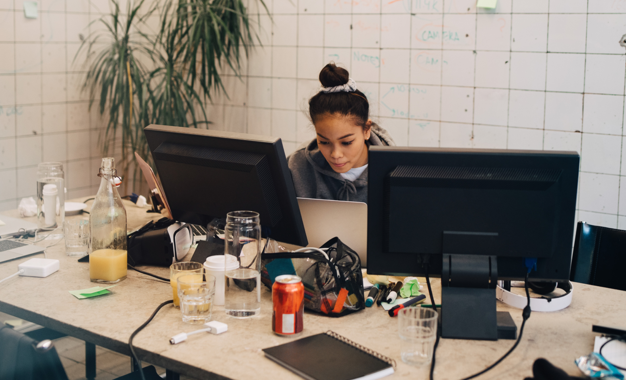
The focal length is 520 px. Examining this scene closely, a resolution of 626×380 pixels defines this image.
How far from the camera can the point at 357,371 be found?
1.00 metres

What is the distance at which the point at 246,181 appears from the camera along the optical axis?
1366 millimetres

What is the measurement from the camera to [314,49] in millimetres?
3061

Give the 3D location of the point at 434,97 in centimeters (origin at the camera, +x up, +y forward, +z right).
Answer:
(49, 275, 64)

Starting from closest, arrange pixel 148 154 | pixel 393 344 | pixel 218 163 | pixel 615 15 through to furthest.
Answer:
pixel 393 344
pixel 218 163
pixel 615 15
pixel 148 154

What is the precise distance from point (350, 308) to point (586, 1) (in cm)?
195

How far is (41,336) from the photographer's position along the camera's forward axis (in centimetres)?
150

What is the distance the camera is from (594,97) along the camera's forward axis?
7.92 ft

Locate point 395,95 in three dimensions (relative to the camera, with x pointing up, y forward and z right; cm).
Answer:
(52, 285, 45)

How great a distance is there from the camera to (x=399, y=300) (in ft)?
4.51

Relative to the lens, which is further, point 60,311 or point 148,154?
point 148,154

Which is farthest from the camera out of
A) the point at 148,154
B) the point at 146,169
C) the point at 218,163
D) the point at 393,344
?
the point at 148,154

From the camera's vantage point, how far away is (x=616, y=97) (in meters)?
2.37

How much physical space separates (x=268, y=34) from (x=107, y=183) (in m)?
1.99

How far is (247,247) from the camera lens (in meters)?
1.28

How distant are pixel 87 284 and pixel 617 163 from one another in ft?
7.50

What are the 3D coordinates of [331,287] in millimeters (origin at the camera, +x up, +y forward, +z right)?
(-239, 1271, 44)

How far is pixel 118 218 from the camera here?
1.50 meters

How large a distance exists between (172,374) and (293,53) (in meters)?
2.17

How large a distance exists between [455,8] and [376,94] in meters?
0.60

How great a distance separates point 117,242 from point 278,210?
50 cm

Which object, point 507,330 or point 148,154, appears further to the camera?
point 148,154

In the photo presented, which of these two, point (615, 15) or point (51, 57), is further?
point (51, 57)
